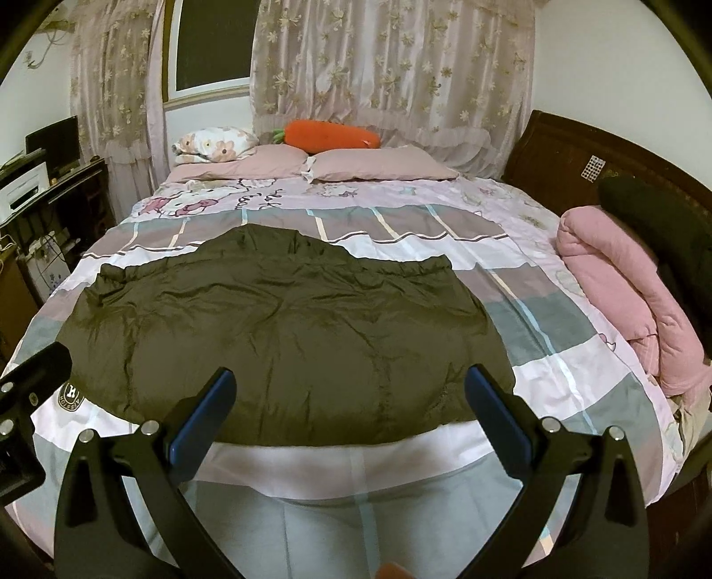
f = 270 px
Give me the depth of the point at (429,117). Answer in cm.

Somewhere near 130.7 centimetres.

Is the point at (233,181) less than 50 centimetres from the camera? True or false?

false

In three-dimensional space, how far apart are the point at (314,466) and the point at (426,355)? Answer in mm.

Around 183 millimetres, point to point.

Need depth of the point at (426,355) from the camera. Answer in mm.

Approximately 285 millimetres.

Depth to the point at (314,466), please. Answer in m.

0.266 metres.

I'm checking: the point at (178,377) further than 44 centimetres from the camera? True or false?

false

